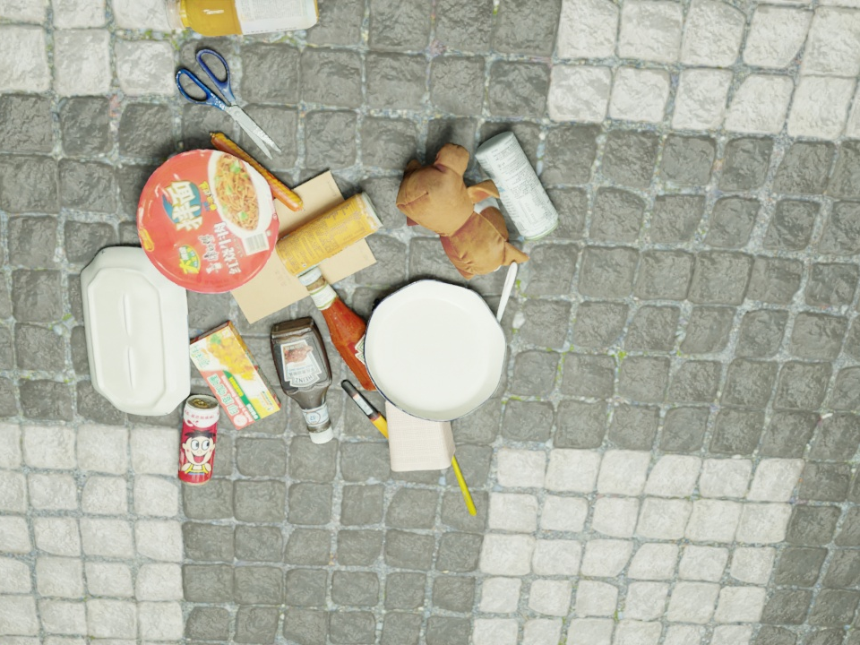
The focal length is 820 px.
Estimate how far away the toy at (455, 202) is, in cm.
112.1
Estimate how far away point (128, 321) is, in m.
1.18
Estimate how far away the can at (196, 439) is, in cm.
126.3
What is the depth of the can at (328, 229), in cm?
113.5
